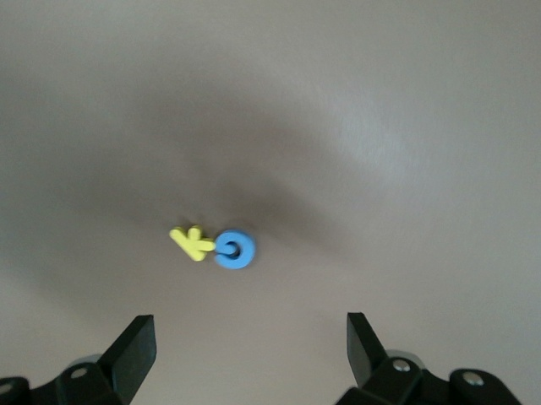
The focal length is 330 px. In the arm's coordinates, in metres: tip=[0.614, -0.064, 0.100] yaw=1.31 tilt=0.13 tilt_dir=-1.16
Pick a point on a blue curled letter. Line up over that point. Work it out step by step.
Blue curled letter: pixel (235, 245)
Spot straight below the gripper: (271, 250)
Error right in the picture ≈ -0.029 m
Error up in the picture ≈ 0.006 m
Picture right, in the arm's axes = (cos(yaw), sin(yaw)) = (cos(1.31), sin(1.31)) = (0.258, 0.966)
Picture up, in the arm's axes = (-sin(yaw), cos(yaw)) = (-0.966, 0.258)
Move = error right × picture right + error up × picture up = -0.029 × (0.258, 0.966) + 0.006 × (-0.966, 0.258) = (-0.013, -0.026) m
Target = tip + move = (0.614, -0.064) + (-0.013, -0.026) = (0.601, -0.090) m
Distance to move = √((-0.013)² + (-0.026)²) = 0.029 m
Lined up before the move (within 0.02 m)? 0.029 ≥ 0.02, so no
